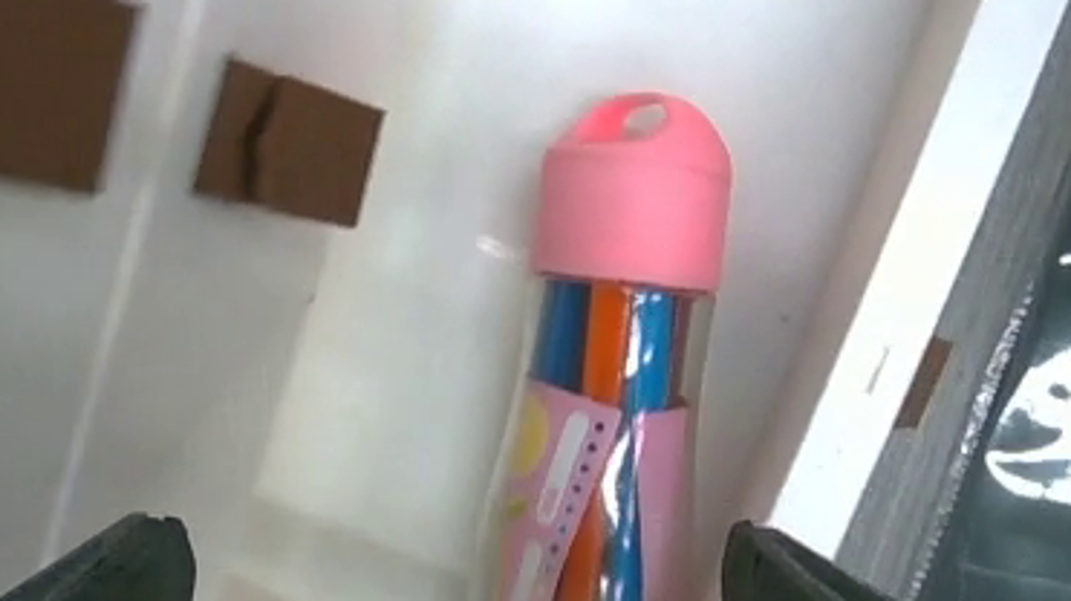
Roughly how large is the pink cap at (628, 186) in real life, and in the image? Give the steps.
Physical size: about 3.9 cm
Opposite edges: (544, 176), (727, 198)
Apparent size = sqrt((727 - 544)^2 + (198 - 176)^2) = 184 px
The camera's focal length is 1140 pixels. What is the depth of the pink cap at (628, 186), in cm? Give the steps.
Depth = focal length * physical size / apparent size = 1140 * 3.9 / 184 = 24.2 cm
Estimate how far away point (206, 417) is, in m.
0.191
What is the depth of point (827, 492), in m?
0.208
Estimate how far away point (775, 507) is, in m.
0.211
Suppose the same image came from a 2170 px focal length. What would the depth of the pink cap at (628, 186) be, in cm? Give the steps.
Depth = focal length * physical size / apparent size = 2170 * 3.9 / 184 = 46.0 cm
